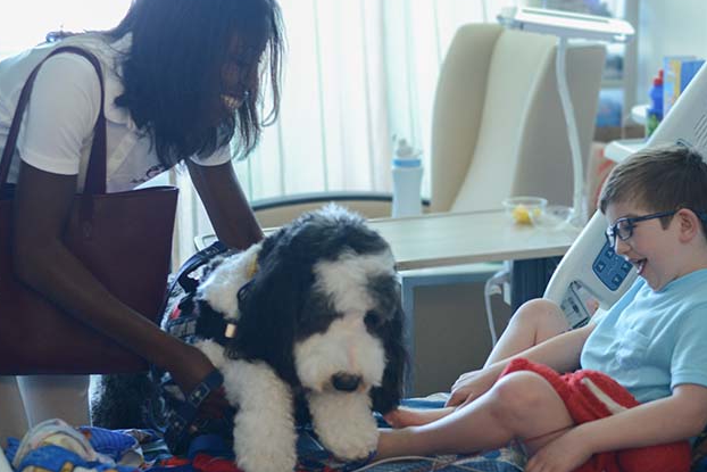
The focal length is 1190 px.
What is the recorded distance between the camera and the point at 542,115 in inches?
126

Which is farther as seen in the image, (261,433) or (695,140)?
(695,140)

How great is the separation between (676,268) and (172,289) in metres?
0.83

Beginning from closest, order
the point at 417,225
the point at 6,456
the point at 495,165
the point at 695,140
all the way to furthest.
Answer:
the point at 6,456
the point at 695,140
the point at 417,225
the point at 495,165

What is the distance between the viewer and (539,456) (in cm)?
174

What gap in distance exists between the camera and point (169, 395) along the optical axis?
1878mm

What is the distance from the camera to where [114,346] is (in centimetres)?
185

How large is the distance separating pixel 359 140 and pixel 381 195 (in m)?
0.68

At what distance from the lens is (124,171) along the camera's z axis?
1902mm

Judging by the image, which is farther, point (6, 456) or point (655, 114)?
point (655, 114)

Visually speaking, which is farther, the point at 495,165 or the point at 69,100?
the point at 495,165

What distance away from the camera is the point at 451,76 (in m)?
3.51

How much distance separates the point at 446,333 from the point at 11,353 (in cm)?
135

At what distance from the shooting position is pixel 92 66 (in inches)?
69.5

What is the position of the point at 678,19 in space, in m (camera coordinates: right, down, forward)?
(1.17, -0.78, 4.23)

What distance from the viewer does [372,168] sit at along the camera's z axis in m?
4.08

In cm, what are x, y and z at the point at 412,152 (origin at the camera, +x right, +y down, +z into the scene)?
(15, -22, 309)

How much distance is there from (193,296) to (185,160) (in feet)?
0.93

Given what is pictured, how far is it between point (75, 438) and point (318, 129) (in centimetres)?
244

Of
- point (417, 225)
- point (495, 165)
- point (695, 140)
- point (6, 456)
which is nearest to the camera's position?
point (6, 456)

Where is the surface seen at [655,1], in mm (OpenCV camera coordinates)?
(1131, -878, 4392)

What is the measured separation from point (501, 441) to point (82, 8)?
108 inches

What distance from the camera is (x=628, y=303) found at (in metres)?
2.01
